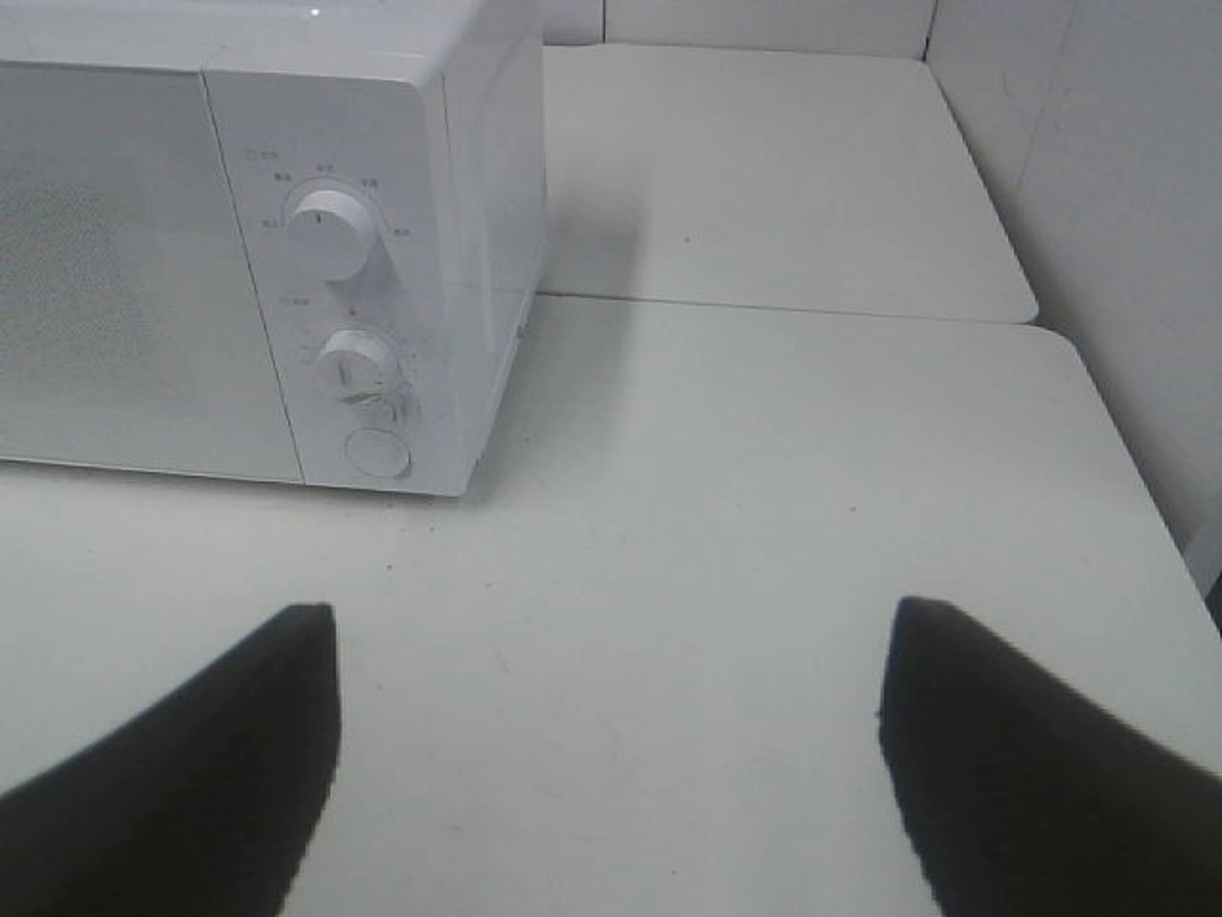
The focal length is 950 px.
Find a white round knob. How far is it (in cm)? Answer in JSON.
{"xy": [333, 230], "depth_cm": 41.6}
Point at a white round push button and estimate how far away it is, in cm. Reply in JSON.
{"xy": [379, 453], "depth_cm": 52.0}
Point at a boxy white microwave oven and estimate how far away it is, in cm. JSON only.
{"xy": [273, 205], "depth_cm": 43.0}
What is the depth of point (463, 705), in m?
0.452
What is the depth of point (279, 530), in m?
0.539
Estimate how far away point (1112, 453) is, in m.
0.604
